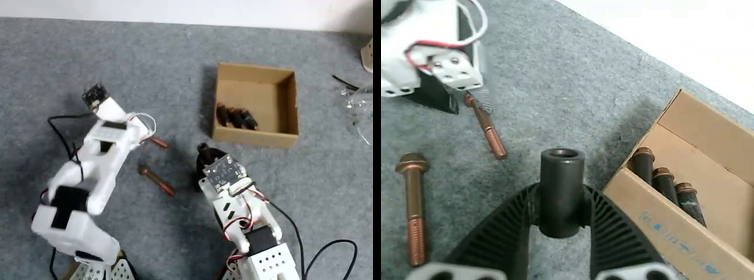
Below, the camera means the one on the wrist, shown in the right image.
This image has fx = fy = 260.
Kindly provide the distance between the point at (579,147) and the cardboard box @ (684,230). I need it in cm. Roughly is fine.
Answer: They're about 11 cm apart.
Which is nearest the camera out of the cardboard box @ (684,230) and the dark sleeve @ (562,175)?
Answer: The dark sleeve.
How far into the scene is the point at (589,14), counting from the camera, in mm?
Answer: It's 407 mm away.
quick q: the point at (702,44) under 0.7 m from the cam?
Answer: yes
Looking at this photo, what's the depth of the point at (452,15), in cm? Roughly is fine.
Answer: I'd estimate 14 cm.
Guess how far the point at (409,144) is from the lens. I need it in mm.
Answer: The depth is 196 mm.
